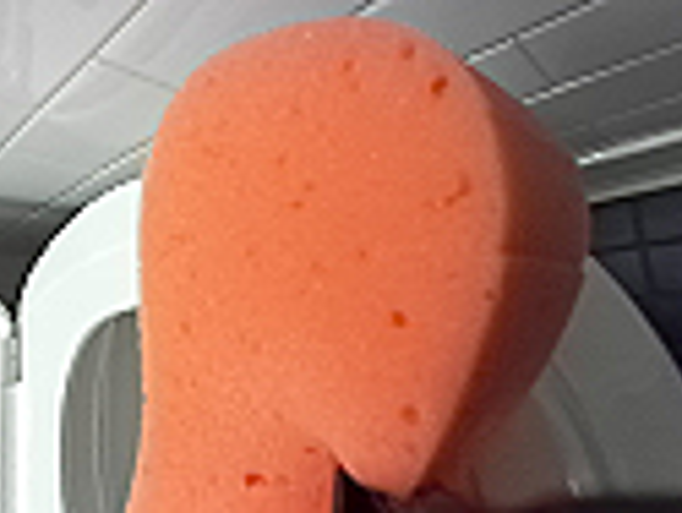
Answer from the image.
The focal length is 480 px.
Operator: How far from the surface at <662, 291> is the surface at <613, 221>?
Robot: They're about 7.8 cm apart.
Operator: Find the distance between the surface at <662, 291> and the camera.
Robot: Close to 47.6 cm.
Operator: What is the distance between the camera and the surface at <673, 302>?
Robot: About 47.1 cm from the camera.
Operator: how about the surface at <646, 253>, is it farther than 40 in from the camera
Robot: no
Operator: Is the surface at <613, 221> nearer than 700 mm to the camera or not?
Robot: yes
